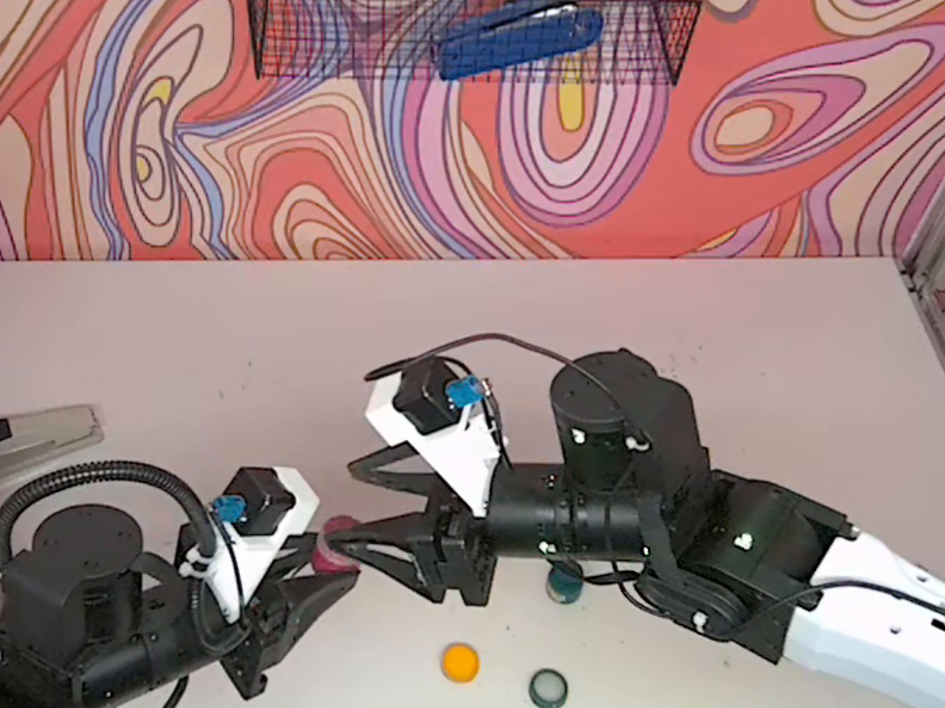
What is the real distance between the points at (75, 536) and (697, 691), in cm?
59.9
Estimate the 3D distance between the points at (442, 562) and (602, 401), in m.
0.134
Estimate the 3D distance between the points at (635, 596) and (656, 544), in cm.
3.0
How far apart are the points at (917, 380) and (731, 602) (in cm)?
74.7
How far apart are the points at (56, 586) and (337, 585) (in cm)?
21.1
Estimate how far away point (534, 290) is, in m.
1.247
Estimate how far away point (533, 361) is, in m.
0.492
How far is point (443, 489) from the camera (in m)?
0.579
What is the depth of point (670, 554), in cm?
53.1
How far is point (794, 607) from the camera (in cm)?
49.7
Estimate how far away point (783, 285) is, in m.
1.245
